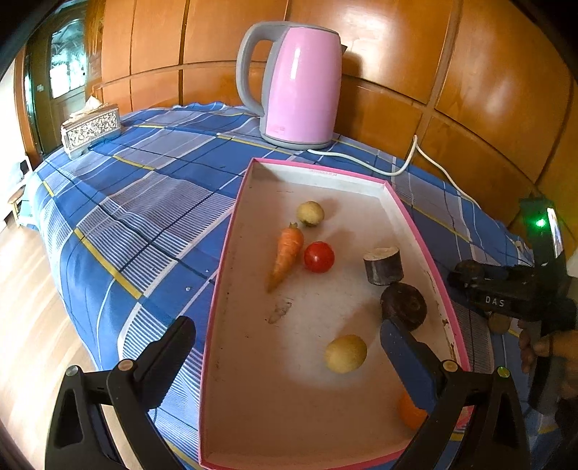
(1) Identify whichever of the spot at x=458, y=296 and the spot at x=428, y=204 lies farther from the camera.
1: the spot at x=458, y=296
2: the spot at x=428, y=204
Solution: 2
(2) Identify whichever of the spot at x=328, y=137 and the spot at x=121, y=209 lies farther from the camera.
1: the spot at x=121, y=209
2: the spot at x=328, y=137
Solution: 2
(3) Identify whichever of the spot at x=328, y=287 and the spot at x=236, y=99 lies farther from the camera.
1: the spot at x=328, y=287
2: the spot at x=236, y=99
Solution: 2
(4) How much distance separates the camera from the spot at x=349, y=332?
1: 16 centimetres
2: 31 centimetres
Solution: 1
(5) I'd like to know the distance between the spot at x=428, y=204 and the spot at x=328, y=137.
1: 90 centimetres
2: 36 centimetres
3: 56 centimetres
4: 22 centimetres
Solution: 4
